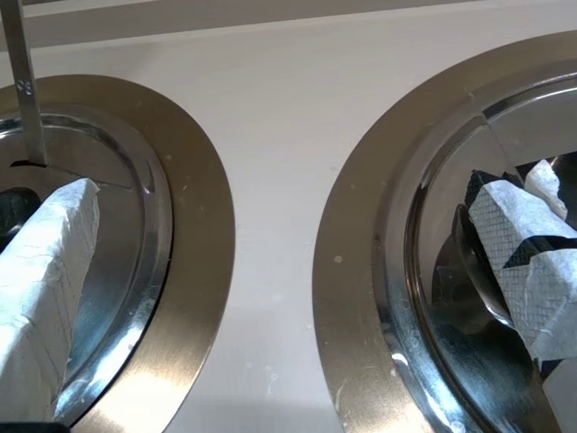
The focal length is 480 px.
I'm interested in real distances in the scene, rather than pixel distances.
Between pixel (x=309, y=182) and pixel (x=186, y=253), how far is it? 8 centimetres
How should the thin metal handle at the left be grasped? Grip it by its upper part, above the lid, and pull it up gently so it doesn't catch on the lid.
How far apart, point to point, are pixel (x=137, y=235) and the bronze-ringed countertop well at (x=354, y=254)? 12 centimetres
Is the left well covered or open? It is covered by a shiny metal lid.
When you look at this picture and think about how far things are from the camera, which would you say is nearer, pixel (x=137, y=235) or pixel (x=265, y=402)? Pixel (x=265, y=402)
What distance is the bronze-ringed countertop well at (x=354, y=254) from the camera at? 24 centimetres
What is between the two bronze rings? A white countertop surface
